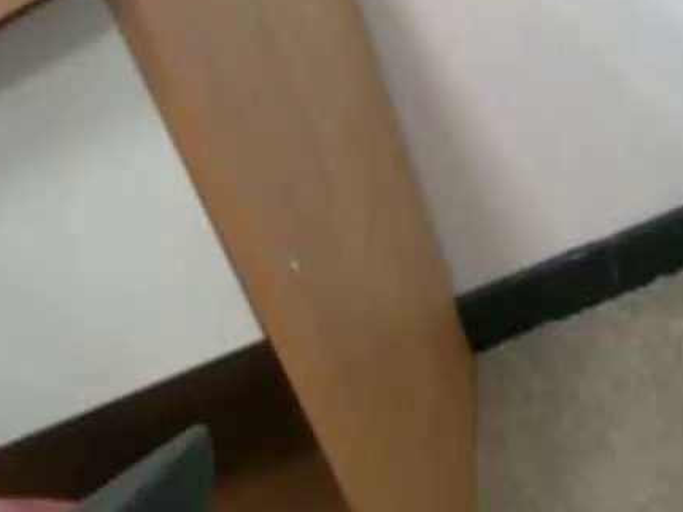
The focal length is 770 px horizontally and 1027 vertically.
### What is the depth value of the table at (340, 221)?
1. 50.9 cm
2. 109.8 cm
1

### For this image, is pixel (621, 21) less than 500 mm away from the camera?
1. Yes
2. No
2

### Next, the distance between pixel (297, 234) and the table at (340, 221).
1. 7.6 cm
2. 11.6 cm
1

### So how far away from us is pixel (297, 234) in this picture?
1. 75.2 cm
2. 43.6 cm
2

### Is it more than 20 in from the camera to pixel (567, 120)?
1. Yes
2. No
1

